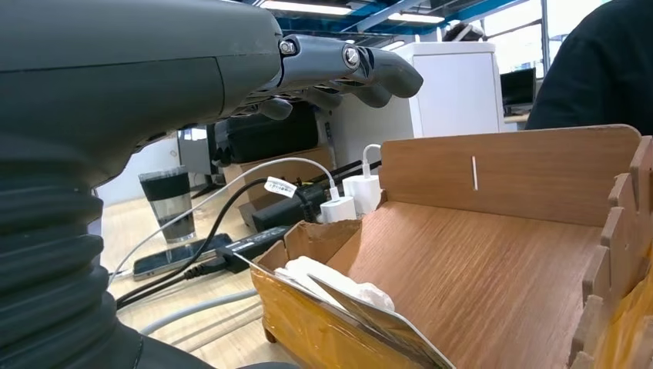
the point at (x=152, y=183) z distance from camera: 591 millimetres.
